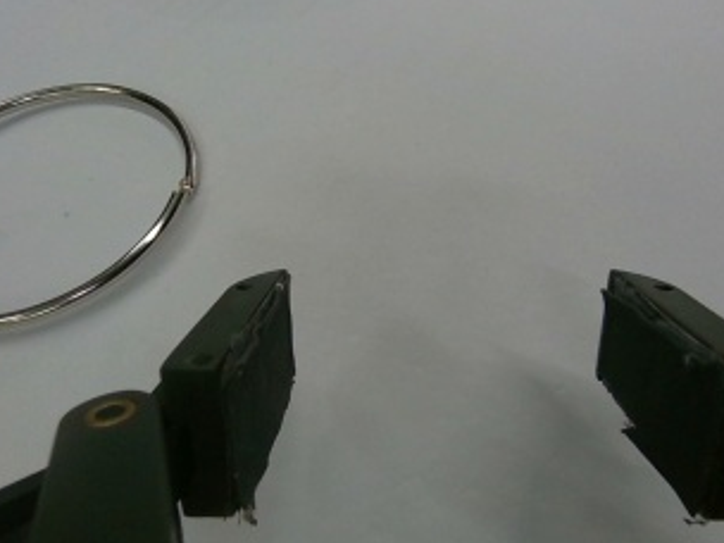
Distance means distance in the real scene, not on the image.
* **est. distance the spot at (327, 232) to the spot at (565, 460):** 8.2 cm
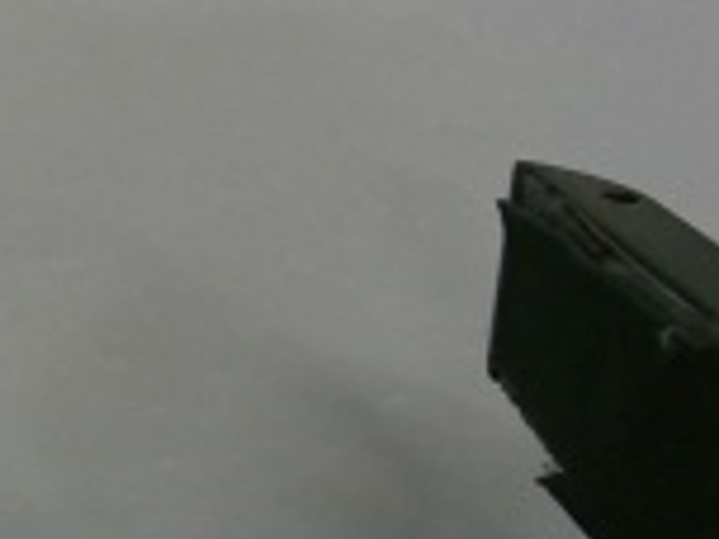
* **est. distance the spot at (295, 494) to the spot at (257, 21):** 7.1 cm
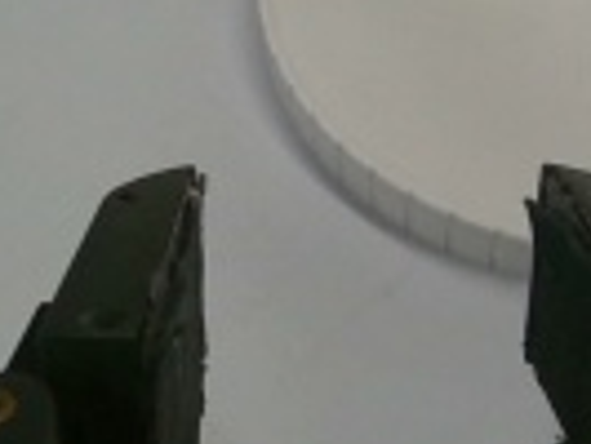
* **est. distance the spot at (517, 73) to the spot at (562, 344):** 13.4 cm
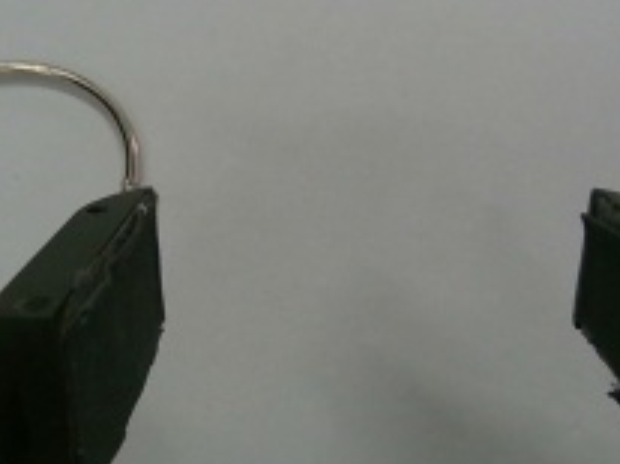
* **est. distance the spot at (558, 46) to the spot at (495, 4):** 2.5 cm
